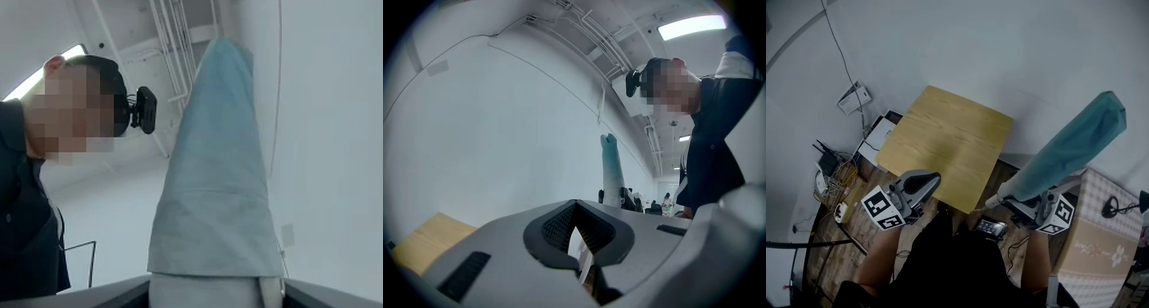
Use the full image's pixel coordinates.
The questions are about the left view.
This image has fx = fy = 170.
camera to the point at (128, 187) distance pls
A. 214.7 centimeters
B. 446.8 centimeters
A
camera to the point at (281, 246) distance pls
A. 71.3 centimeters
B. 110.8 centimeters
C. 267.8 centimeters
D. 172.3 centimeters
B
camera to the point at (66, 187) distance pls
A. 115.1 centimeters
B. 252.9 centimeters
B
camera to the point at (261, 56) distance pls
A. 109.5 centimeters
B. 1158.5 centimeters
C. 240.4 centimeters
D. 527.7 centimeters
A
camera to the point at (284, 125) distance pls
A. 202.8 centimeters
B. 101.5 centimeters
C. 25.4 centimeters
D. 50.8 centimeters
B
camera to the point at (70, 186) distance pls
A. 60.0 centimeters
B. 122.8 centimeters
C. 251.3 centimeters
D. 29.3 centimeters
C
